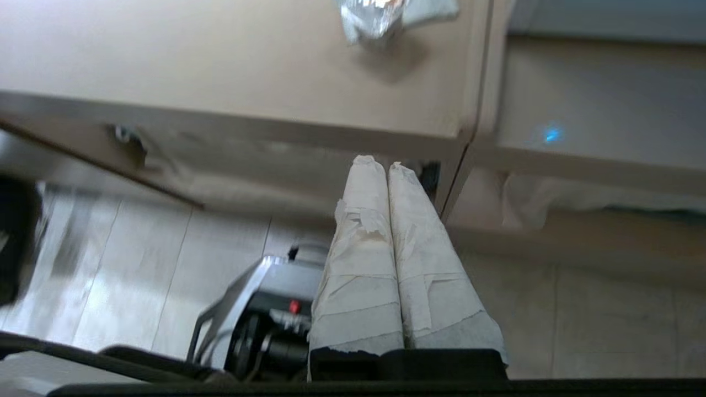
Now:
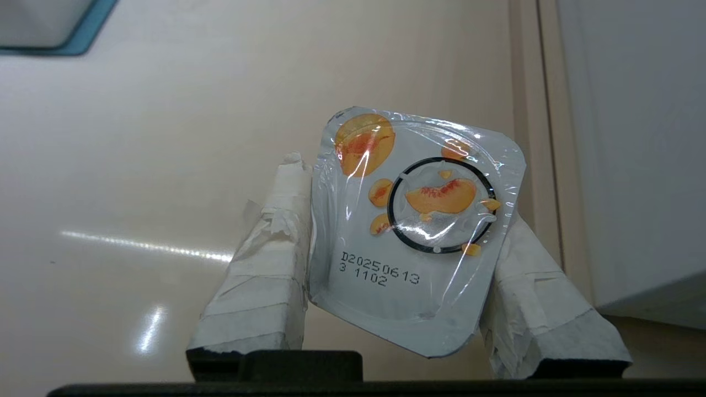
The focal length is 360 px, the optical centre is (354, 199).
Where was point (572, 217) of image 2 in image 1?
out of view
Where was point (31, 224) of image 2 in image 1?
[169, 29]
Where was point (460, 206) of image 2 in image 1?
out of view
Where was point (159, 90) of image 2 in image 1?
out of view
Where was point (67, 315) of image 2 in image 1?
[203, 72]
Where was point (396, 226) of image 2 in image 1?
out of view
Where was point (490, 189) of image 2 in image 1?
out of view
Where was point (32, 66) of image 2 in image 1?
out of view
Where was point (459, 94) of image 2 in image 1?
out of view
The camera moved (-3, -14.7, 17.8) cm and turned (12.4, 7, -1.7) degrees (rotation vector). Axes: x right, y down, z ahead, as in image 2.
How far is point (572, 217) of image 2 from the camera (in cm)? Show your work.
Match in image 1: out of view, so can't triangulate
Estimated depth ~ 23.7 cm
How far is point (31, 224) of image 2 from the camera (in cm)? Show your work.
Match in image 1: (169, 29)
Lens distortion: small
Without the rotation = (169, 29) rotated by (-12.4, -7, 1.7) degrees = (131, 103)
Shift in y = 103 - 224 = -121 px
Pixels from centre = 103 - 199 = -96 px
Depth = (focal length * move down - pixels from centre * move ahead) / shift = (360 * (-14.7) - (-96) * 17.8) / (-121) = (-5292 - (-1708.8)) / (-121) = -3583.2 / (-121) = 29.6 cm
